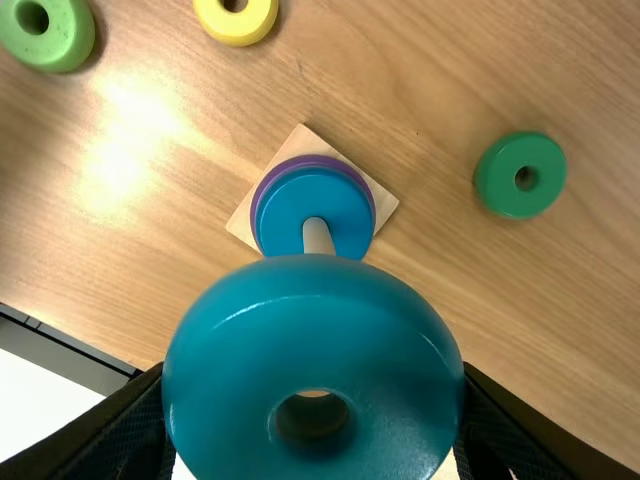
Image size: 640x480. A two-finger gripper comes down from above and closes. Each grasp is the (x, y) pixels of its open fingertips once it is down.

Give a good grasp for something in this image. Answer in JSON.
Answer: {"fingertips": [[493, 227], [534, 115]]}

